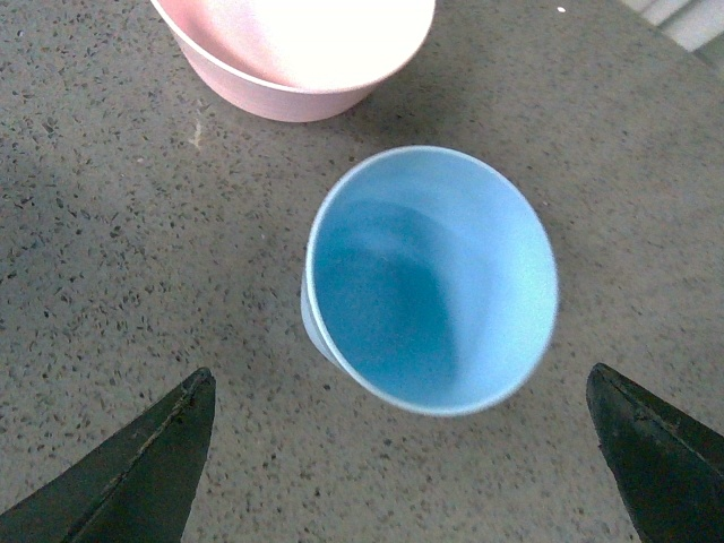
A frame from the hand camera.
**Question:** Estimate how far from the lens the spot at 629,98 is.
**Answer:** 0.287 metres

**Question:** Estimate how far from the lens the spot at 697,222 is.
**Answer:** 0.281 metres

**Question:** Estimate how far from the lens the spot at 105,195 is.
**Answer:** 0.181 metres

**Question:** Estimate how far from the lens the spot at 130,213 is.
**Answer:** 0.182 metres

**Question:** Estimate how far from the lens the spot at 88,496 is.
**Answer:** 0.063 metres

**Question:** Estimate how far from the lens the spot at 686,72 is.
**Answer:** 0.310 metres

